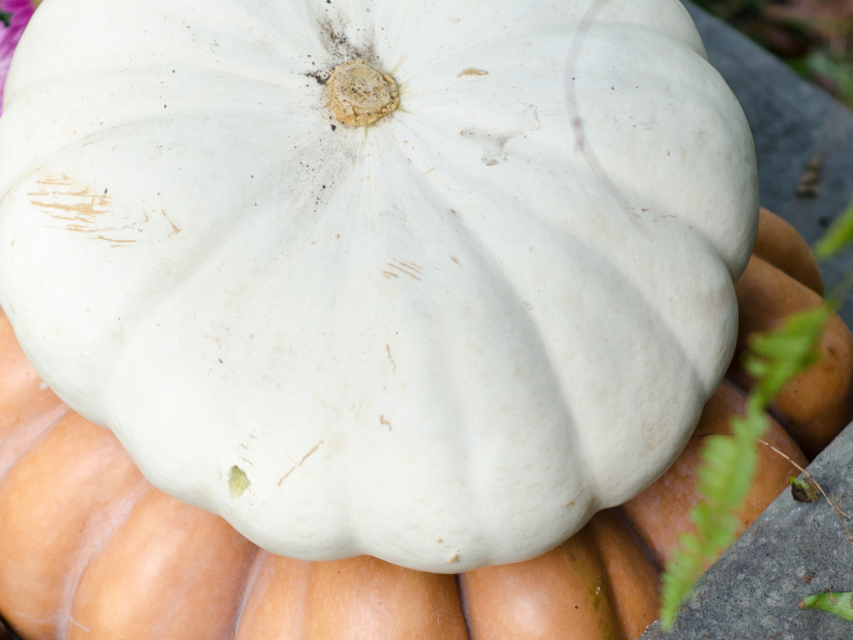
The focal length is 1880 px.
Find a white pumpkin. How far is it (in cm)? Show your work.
Location: (377, 198)
Edges: (27, 29), (721, 367)
Size in the image = sqrt((721 - 27)^2 + (367 - 29)^2) = 772 px
True size ≈ 27.3 cm
Distance = focal length * true size / size in the image = 1880 * 27.3 / 772 = 66.5 cm
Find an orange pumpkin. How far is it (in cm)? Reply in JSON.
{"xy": [310, 636], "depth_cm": 72.8}
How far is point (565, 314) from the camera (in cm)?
64.8
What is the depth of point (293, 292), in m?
0.650
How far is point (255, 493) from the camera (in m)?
0.659
